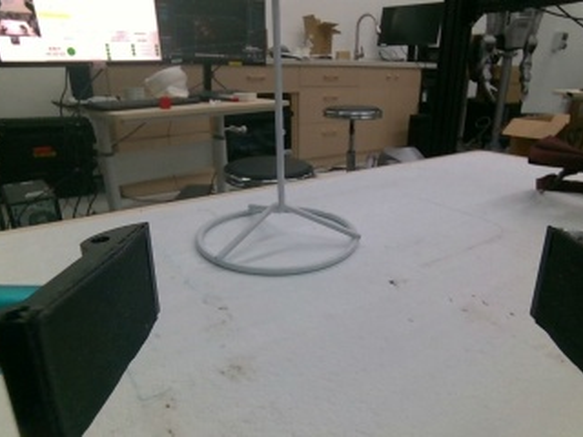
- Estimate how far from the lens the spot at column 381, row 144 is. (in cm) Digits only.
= 338.0
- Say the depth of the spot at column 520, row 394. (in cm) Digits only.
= 17.7
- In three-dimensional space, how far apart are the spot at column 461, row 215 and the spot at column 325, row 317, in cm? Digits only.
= 23.0
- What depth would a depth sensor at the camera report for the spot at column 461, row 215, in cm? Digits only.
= 39.5
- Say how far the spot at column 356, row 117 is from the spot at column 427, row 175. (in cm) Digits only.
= 154.5
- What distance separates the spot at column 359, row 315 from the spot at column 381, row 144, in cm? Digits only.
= 330.4
